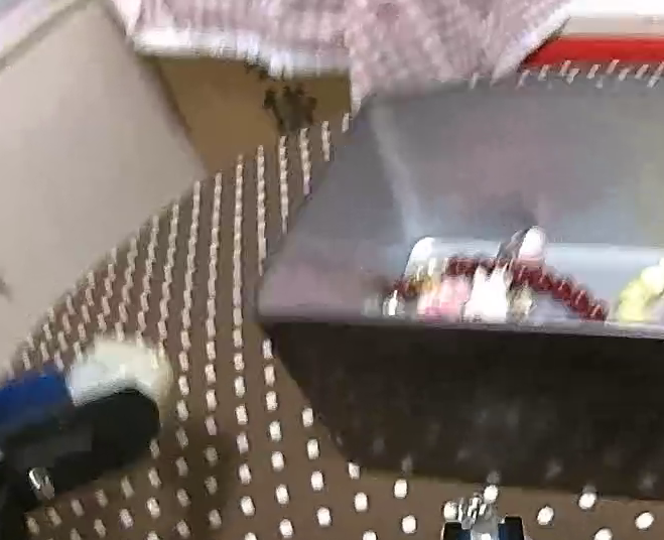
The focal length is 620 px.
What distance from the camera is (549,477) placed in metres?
0.145

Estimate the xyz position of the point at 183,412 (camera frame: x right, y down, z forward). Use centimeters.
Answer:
(-5.5, 4.9, 21.9)

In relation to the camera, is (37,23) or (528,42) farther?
(528,42)

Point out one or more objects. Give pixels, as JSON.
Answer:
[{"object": "pearl chain", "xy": [486, 533]}]

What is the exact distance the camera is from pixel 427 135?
0.192 meters

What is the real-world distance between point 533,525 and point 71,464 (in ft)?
0.375

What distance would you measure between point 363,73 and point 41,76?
46.8 cm

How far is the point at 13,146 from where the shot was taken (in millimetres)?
788

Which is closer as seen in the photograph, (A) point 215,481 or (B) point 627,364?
(B) point 627,364

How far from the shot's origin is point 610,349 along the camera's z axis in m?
0.105

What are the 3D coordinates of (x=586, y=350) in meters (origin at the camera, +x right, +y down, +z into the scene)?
(0.047, 0.014, 0.108)

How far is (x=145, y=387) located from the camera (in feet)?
0.489

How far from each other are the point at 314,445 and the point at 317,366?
0.059 metres

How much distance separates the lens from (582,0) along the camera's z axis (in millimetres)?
1177

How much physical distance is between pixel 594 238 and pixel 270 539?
142 millimetres

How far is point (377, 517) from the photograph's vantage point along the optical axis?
0.164 m

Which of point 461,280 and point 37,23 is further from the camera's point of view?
point 37,23

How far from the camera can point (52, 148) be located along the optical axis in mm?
849
